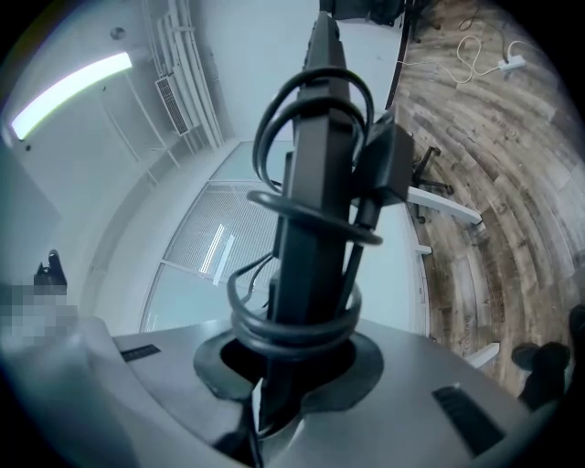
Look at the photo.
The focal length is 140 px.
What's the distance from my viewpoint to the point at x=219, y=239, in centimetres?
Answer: 83.4
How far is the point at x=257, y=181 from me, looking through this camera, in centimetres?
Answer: 112.4
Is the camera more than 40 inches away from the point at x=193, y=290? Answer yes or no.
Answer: no
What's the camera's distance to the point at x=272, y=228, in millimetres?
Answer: 906
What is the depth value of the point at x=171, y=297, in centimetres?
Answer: 59.8
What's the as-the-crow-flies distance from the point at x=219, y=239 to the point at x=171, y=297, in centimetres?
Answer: 46.3
